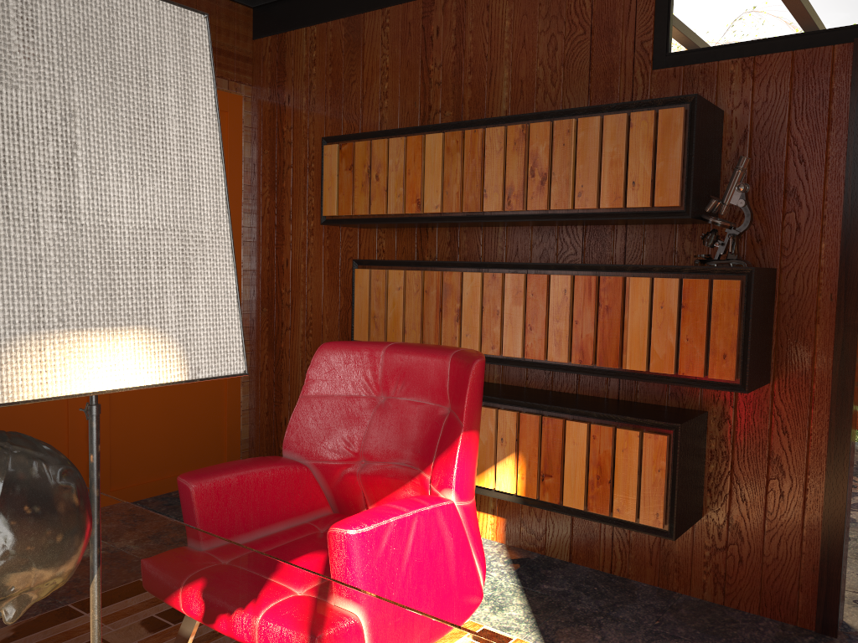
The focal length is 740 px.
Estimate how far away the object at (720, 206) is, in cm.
240.1
